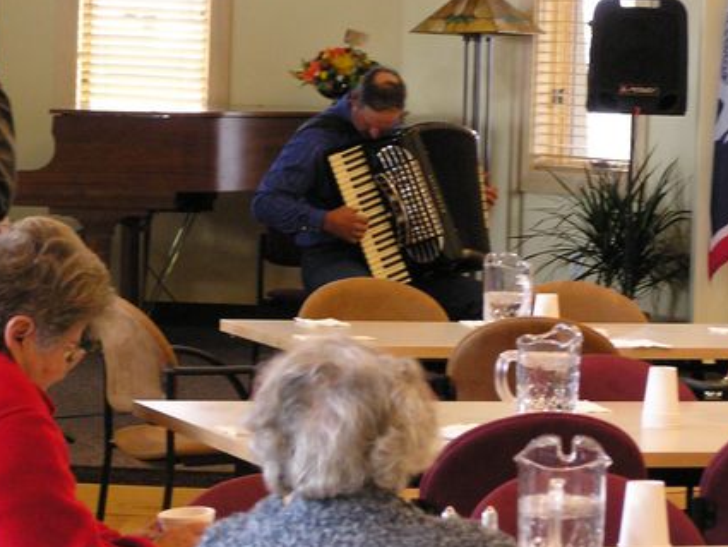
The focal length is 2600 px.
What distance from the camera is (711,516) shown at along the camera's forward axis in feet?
15.7

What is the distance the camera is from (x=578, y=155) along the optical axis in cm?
1419

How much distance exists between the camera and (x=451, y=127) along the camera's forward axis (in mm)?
9550

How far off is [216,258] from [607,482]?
10956 mm

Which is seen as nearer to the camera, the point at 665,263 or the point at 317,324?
the point at 317,324

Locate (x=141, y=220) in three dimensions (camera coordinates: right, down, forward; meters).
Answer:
(-1.14, -0.27, 13.26)

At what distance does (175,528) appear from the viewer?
3.79 m

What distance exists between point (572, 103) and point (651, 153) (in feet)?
2.27

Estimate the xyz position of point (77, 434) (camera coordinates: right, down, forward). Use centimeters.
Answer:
(-113, 63, 1020)

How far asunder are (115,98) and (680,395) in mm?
9084

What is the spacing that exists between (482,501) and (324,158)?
5.19m

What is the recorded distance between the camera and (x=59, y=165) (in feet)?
42.5

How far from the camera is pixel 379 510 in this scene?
299cm

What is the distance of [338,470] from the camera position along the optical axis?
2977 millimetres

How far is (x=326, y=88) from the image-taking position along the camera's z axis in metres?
13.8

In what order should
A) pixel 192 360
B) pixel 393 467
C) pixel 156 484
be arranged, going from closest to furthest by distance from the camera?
1. pixel 393 467
2. pixel 156 484
3. pixel 192 360

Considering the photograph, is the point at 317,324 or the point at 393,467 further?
the point at 317,324

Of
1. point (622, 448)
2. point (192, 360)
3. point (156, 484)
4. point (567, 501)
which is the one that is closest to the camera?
point (567, 501)

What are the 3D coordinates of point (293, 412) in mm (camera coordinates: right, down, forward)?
(-82, 162, 3023)

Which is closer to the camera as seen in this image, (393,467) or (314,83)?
(393,467)

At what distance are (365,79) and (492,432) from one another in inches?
184

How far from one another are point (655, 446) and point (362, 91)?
13.7ft

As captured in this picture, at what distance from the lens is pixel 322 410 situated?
301cm
